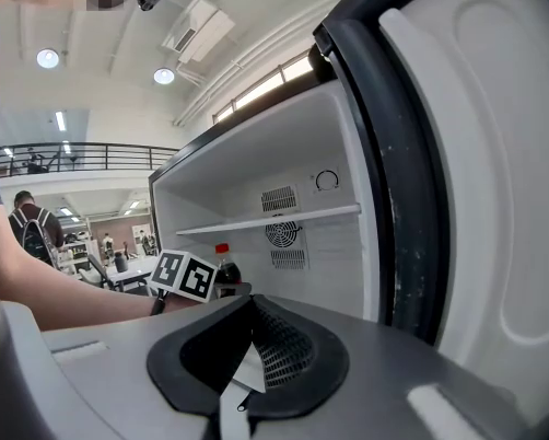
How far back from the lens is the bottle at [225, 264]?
34 cm
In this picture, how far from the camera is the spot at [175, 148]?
431 cm
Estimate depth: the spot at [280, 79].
315 cm
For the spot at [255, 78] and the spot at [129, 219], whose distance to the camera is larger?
the spot at [129, 219]
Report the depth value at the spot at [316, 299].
38 cm
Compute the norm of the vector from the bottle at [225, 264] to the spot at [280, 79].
438 cm
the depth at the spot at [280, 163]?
32 cm
